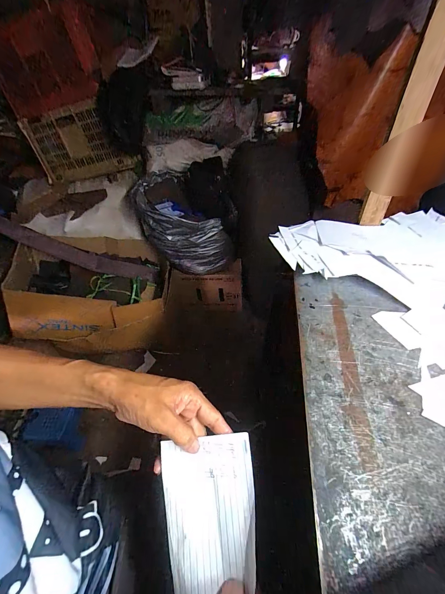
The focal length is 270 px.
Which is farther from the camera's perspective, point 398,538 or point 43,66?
point 43,66

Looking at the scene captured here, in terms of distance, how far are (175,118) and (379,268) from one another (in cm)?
119.7

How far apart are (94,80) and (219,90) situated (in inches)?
20.98

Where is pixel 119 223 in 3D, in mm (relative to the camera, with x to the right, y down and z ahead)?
(-539, -388, 1428)

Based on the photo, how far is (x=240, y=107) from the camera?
120.8 cm

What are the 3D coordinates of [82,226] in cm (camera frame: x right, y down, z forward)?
(-70.8, -35.9, 137.8)

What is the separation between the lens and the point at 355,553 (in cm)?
19.9

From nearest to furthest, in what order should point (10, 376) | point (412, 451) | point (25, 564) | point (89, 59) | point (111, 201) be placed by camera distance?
point (25, 564)
point (412, 451)
point (10, 376)
point (89, 59)
point (111, 201)

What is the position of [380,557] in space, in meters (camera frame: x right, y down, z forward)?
(0.115, 0.190, 0.198)

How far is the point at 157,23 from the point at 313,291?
5.463 ft

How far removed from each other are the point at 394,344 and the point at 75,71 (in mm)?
1516

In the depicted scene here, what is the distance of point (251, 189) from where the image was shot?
1.317m

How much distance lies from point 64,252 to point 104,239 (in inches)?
7.92

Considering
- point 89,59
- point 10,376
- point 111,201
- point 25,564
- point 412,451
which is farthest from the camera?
point 111,201

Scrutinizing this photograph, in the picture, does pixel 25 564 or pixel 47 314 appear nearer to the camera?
pixel 25 564

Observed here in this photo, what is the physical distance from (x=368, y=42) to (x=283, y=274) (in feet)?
2.943

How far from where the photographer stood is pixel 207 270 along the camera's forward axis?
133.5 centimetres

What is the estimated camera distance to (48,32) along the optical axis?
103.6cm

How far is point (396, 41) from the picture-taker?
2.659ft

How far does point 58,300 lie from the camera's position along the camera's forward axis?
3.519ft

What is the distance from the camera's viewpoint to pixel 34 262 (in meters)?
1.317

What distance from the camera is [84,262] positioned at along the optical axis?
138.5 centimetres

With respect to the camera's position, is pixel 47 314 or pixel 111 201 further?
pixel 111 201
